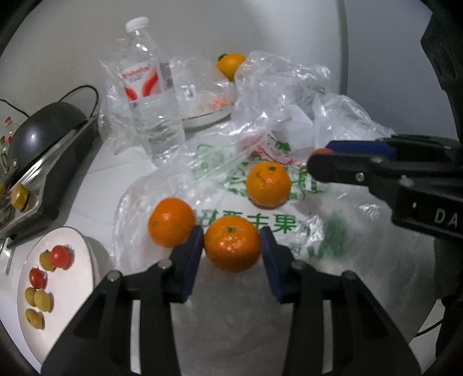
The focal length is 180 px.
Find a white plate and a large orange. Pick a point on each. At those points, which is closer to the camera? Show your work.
White plate: at (198, 122), depth ≈ 31.8 cm
Large orange: at (232, 244), depth ≈ 10.3 cm
Depths: 10.3 < 31.8
Closer to the camera: large orange
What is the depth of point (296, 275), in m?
0.071
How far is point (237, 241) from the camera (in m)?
0.104
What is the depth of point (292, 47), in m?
0.480
